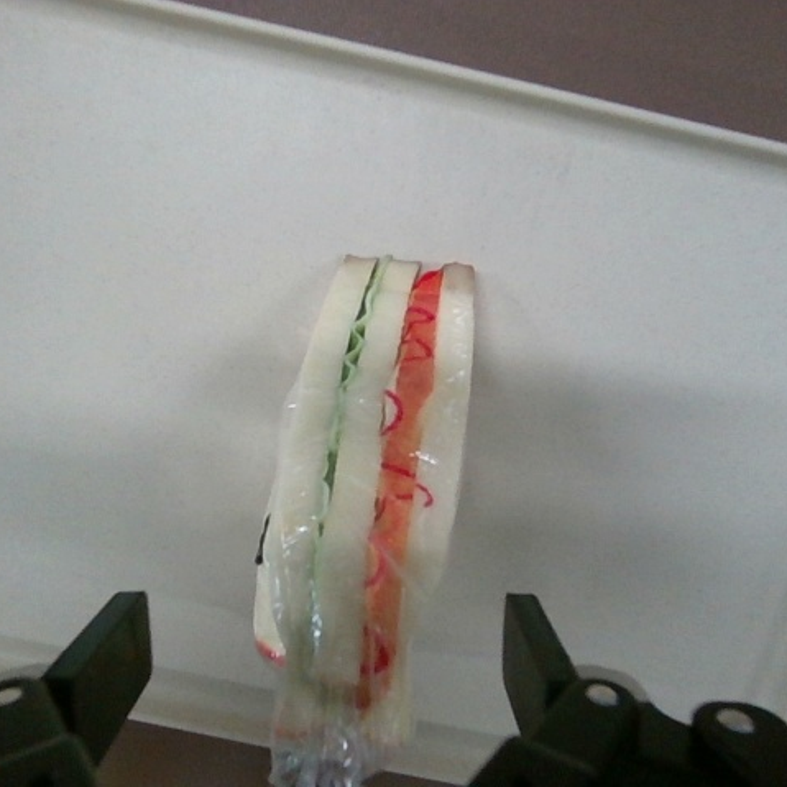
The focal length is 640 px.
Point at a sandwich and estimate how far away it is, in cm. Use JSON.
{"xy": [367, 492], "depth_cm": 16.4}
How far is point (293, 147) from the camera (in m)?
0.21
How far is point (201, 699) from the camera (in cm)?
26.9
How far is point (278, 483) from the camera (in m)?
0.17
